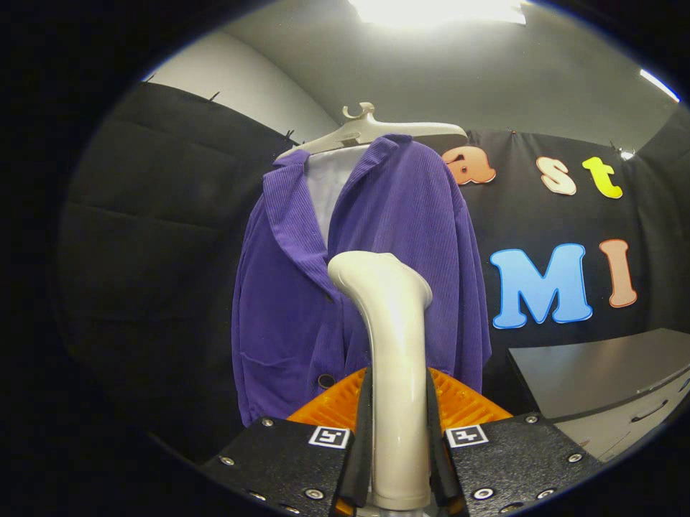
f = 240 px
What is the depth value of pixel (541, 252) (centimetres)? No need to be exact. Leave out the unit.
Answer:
59
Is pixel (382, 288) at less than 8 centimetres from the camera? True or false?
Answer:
False.
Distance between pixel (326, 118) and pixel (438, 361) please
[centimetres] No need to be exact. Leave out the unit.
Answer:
307
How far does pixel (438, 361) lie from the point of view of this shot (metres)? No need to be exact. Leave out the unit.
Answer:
0.22
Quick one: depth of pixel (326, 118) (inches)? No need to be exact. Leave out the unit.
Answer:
96
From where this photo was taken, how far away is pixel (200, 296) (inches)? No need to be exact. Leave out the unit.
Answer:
30
